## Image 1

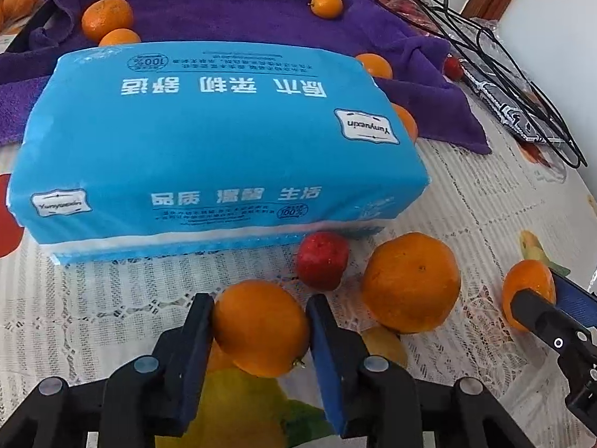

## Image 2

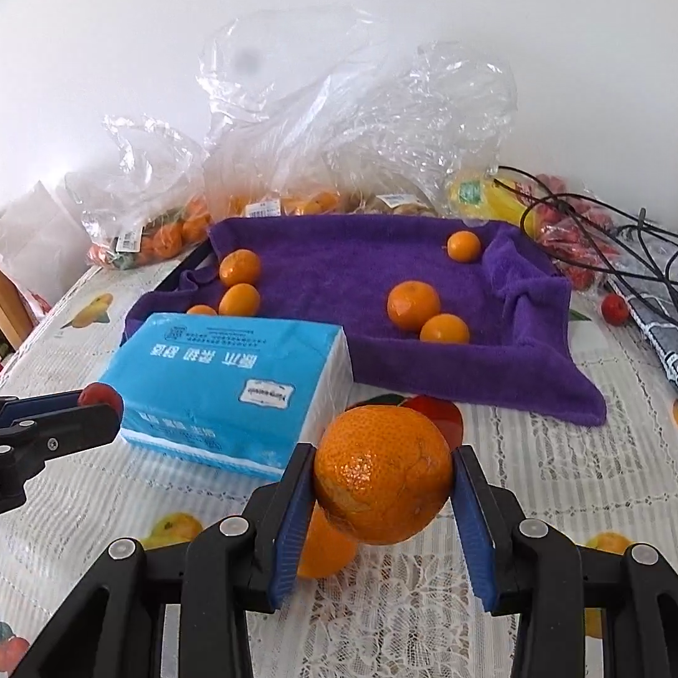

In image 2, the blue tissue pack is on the left.
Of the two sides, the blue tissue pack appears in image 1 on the left.
